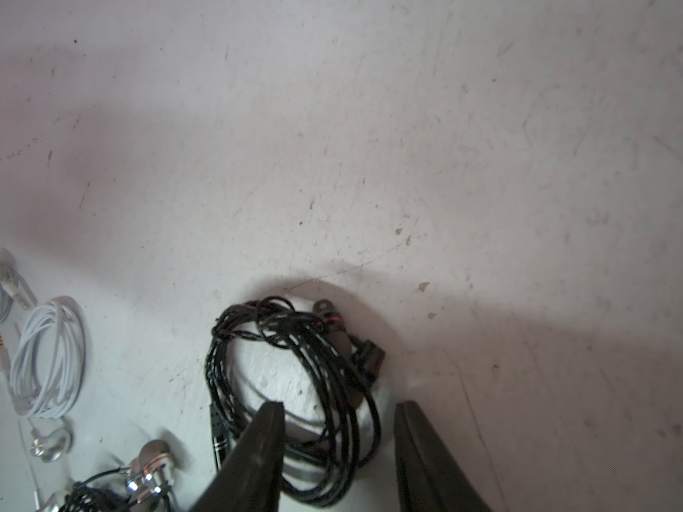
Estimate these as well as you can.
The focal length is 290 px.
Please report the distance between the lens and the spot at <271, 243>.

The depth is 128 millimetres.

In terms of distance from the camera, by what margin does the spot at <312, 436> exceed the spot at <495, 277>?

Roughly 21 millimetres farther from the camera.

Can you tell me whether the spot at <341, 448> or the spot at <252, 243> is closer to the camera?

Should be the spot at <341, 448>.

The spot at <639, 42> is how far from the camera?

Around 84 millimetres.

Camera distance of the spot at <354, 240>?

That's 113 millimetres.

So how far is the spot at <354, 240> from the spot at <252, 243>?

My estimate is 49 millimetres.

